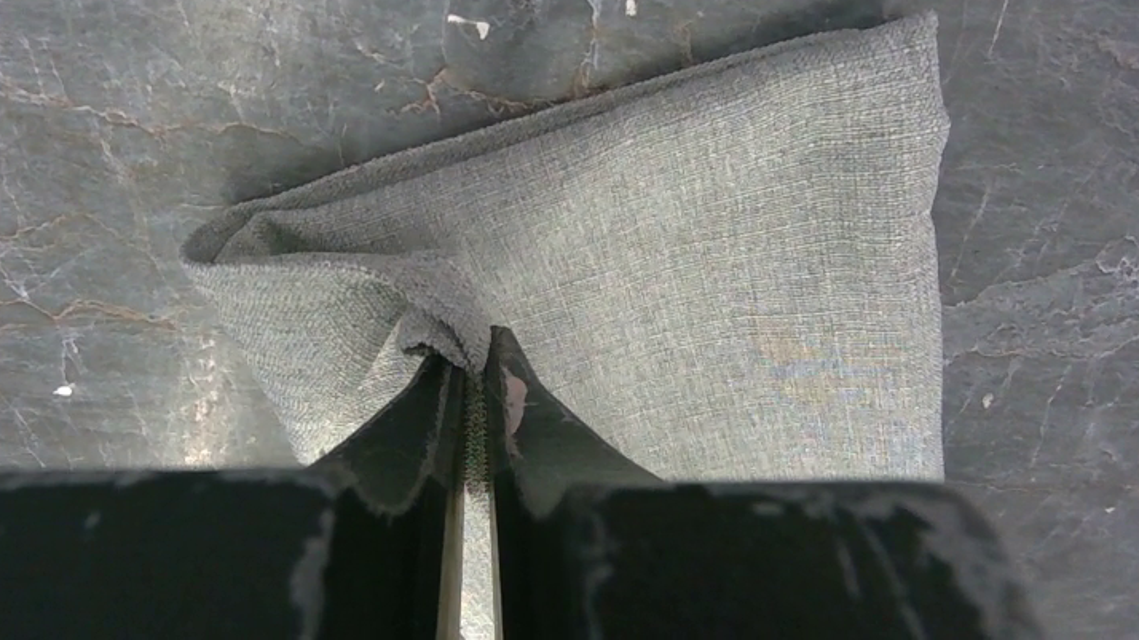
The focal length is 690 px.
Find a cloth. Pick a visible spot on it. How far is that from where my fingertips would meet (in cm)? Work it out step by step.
Where the fingertips would meet: at (475, 345), depth ≈ 14.9 cm
Cloth: at (678, 224), depth ≈ 16.5 cm
Forward = object depth - fingertip depth = 16.5 - 14.9 = 1.6 cm
Right of the fingertips ≈ 4.8 cm
Down from the fingertips ≈ -2.7 cm
Straight-line distance = √(forward² + right² + down²) = √(1.6² + 4.8² + (-2.7)²) = 5.7 cm
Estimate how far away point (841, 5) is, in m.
0.145
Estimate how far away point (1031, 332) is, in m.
0.193
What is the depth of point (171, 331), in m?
0.183
